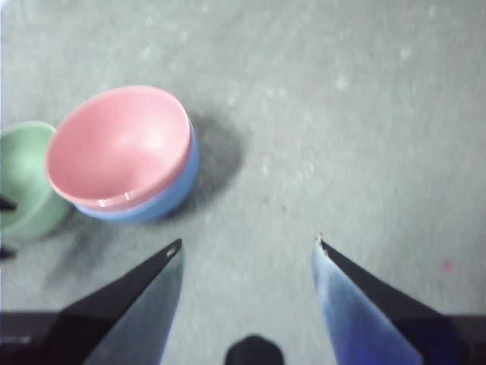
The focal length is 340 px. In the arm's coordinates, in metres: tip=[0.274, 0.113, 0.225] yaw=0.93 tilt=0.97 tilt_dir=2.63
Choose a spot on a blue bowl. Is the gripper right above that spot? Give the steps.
Blue bowl: pixel (161, 204)
Going straight down, the gripper lands at: (289, 340)
Offset right in the image ≈ -0.109 m
Offset up in the image ≈ 0.107 m
Image right, in the arm's axes = (cos(yaw), sin(yaw)) = (cos(0.93), sin(0.93)) = (0.598, 0.802)
Image up, in the arm's axes = (-sin(yaw), cos(yaw)) = (-0.802, 0.598)
Move = offset right × image right + offset up × image up = -0.109 × (0.598, 0.802) + 0.107 × (-0.802, 0.598) = (-0.151, -0.023) m
Target = tip + move = (0.274, 0.113) + (-0.151, -0.023) = (0.123, 0.090) m
Length of the move = √((-0.151)² + (-0.023)²) = 0.153 m
Lined up (within 0.02 m)? 0.153 ≥ 0.02, so no
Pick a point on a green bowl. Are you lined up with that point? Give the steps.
Green bowl: pixel (41, 209)
Going straight down, the gripper lands at: (289, 340)
Offset right in the image ≈ -0.251 m
Offset up in the image ≈ 0.123 m
Image right, in the arm's axes = (cos(yaw), sin(yaw)) = (cos(0.93), sin(0.93)) = (0.598, 0.802)
Image up, in the arm's axes = (-sin(yaw), cos(yaw)) = (-0.802, 0.598)
Move = offset right × image right + offset up × image up = -0.251 × (0.598, 0.802) + 0.123 × (-0.802, 0.598) = (-0.249, -0.128) m
Target = tip + move = (0.274, 0.113) + (-0.249, -0.128) = (0.025, -0.015) m
Length of the move = √((-0.249)² + (-0.128)²) = 0.280 m
Lined up (within 0.02 m)? 0.280 ≥ 0.02, so no
